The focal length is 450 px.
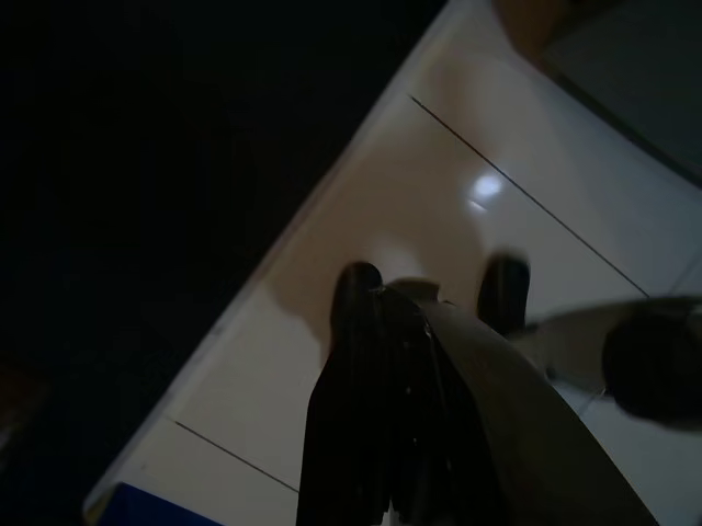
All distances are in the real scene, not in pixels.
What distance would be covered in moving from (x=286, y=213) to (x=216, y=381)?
0.27 metres

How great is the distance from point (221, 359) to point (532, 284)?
1.624 feet

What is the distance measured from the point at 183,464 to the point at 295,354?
0.24m

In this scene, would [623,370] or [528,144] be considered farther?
[528,144]

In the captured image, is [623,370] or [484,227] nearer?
[623,370]

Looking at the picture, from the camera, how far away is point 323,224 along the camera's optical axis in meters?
0.66

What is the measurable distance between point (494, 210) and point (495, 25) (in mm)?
273

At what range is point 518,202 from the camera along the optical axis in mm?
691

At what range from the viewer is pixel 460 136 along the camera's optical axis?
0.67 metres

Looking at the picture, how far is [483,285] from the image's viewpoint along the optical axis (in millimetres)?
702

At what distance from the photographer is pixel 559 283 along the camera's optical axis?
0.71m

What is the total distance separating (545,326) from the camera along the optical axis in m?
0.47

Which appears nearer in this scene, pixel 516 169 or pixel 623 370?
pixel 623 370

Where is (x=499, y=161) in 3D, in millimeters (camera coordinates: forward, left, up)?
(680, -218, 148)

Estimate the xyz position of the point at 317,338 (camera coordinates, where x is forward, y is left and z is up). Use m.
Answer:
(0.681, 0.059, -0.121)

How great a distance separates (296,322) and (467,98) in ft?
1.38

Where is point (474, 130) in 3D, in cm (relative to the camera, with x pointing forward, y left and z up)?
(67.0, -17.7, 19.2)

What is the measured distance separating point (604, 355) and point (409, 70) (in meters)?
0.47

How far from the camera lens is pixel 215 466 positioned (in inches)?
26.80

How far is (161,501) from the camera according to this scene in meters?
0.69

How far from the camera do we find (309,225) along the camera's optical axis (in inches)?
25.85
